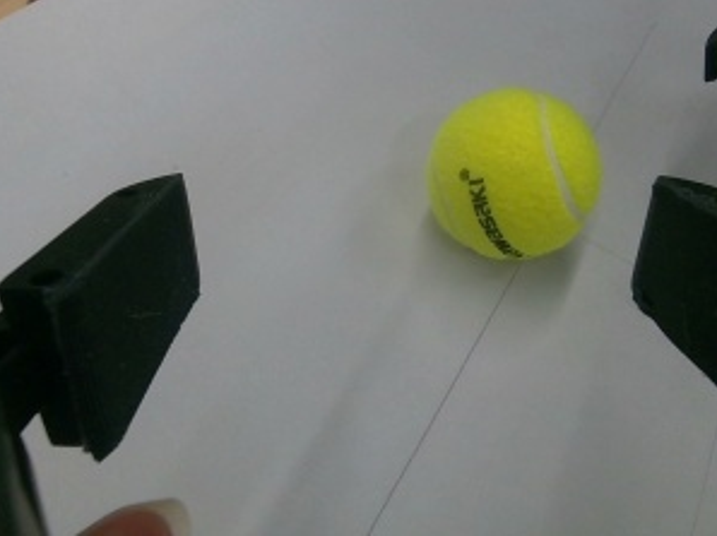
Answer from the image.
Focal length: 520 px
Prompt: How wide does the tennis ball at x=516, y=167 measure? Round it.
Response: 6 centimeters

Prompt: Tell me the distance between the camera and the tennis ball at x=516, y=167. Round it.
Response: 18 centimeters

